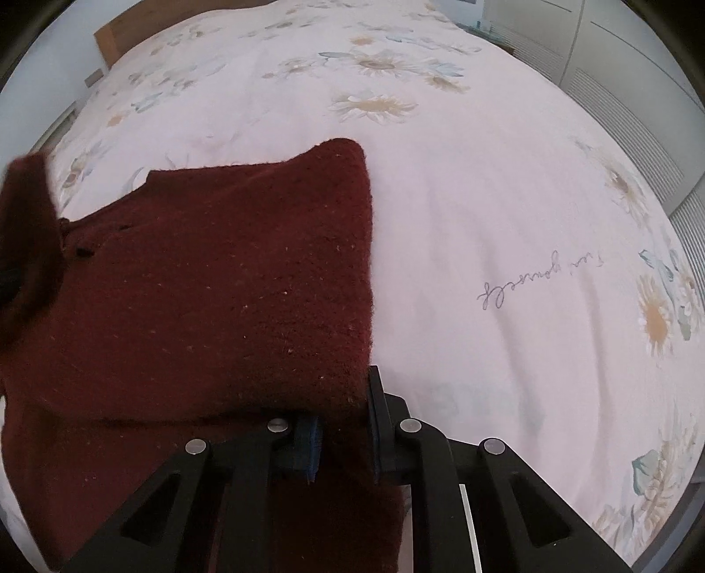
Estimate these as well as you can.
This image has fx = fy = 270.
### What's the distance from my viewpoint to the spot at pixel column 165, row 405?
11.4cm

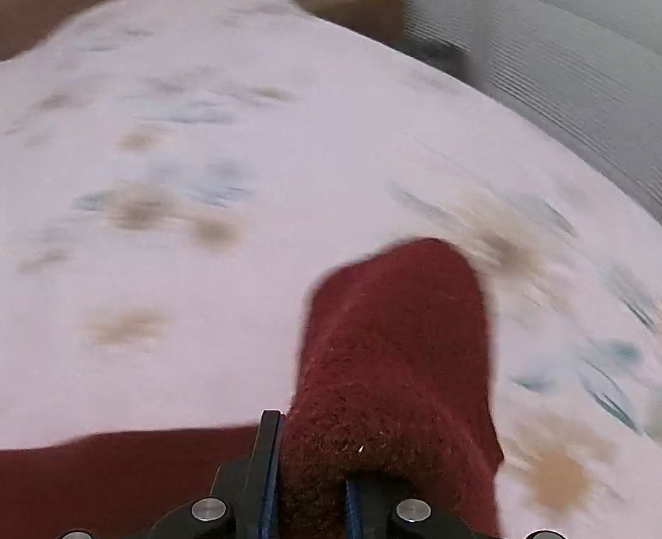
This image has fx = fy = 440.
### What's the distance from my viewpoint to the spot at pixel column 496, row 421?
27.1cm

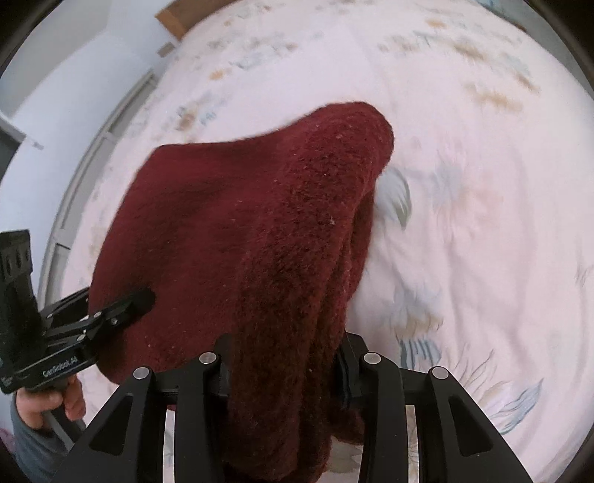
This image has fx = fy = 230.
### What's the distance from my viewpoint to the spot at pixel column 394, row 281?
15.8cm

